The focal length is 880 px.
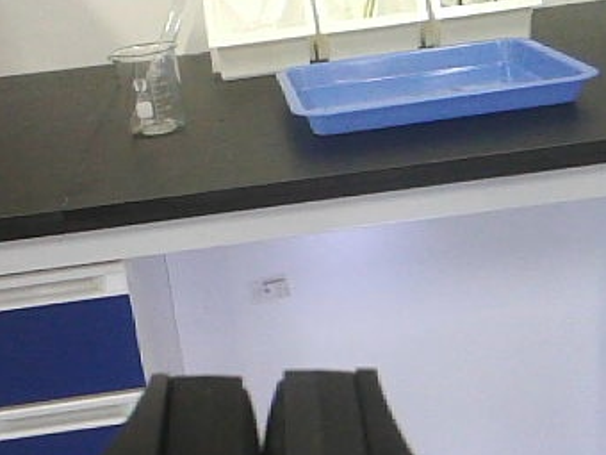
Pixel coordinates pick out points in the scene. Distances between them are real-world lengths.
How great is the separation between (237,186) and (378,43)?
20.15 inches

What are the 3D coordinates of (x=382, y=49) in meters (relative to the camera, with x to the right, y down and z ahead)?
(0.111, -0.253, 1.251)

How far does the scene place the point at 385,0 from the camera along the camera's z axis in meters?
1.30

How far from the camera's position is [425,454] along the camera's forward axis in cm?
138.5

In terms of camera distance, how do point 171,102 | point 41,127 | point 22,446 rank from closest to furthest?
point 22,446, point 171,102, point 41,127

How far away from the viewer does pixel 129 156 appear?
0.95m

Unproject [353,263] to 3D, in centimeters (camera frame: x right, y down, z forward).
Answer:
(7.1, 5.2, 125.8)

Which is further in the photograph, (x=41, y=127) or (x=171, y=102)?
(x=41, y=127)

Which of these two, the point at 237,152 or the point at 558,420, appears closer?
the point at 237,152

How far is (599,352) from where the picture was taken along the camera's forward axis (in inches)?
52.85

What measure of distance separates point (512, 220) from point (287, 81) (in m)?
0.41

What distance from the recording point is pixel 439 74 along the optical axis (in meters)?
1.13

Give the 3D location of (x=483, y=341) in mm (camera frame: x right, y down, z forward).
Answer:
(266, 170, 1321)

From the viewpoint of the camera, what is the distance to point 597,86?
3.261 feet

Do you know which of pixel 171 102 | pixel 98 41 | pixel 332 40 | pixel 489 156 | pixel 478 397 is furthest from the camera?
pixel 98 41

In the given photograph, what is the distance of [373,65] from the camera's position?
3.709ft

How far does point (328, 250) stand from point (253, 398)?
0.26 metres

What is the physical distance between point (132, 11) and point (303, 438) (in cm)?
145.1

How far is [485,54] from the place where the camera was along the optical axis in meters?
1.14

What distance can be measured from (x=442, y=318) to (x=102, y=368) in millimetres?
581

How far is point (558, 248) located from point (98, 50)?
814 millimetres

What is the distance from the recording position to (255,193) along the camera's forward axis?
817 mm

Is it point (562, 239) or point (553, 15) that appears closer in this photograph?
point (562, 239)
